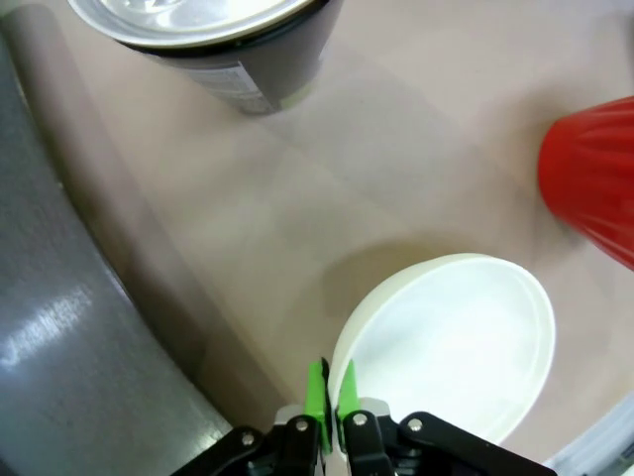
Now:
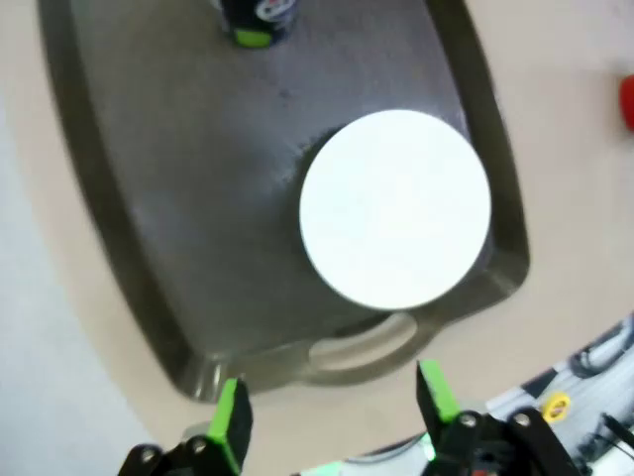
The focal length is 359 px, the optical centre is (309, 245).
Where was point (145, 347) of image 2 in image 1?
out of view
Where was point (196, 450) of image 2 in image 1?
on the gripper
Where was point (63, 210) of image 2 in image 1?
out of view
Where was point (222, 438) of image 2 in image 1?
on the gripper
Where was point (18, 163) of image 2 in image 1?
out of view
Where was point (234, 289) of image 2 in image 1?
out of view
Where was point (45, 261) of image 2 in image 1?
out of view
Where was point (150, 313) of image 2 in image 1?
out of view
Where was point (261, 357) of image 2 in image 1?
out of view
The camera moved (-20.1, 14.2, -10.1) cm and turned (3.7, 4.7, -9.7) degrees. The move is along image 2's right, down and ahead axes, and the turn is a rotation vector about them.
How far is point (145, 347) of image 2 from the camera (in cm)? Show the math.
In image 1: out of view, so can't triangulate
Depth by eye ≈ 24.4 cm
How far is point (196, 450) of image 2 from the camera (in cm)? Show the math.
In image 1: it moves with the camera, so can't triangulate
Depth by eye ≈ 9.4 cm
